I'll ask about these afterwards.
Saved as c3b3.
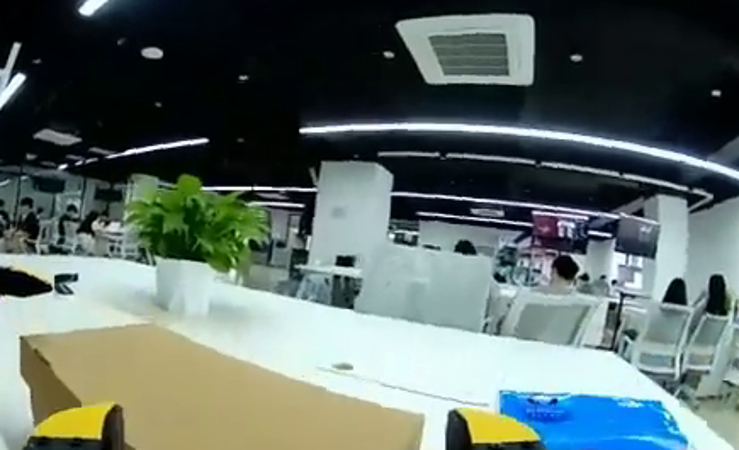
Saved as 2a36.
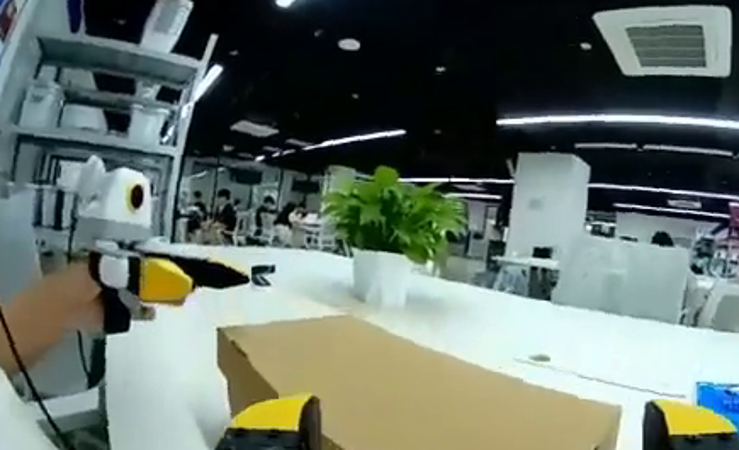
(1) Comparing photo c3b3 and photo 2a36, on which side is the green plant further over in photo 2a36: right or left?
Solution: right
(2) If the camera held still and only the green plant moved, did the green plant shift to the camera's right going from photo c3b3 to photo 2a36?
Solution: yes
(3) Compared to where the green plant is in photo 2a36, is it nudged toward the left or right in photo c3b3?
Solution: left
